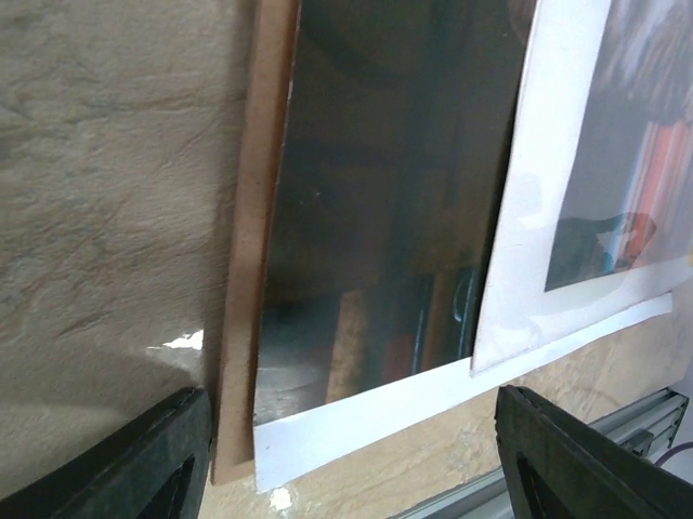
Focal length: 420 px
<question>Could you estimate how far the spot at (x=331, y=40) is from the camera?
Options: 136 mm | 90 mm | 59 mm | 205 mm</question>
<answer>90 mm</answer>
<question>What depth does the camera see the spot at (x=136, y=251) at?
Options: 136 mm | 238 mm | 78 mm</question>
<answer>78 mm</answer>
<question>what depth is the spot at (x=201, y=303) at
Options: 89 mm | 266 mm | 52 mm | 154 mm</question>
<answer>89 mm</answer>
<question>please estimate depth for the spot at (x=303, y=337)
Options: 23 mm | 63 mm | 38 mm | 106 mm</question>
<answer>106 mm</answer>
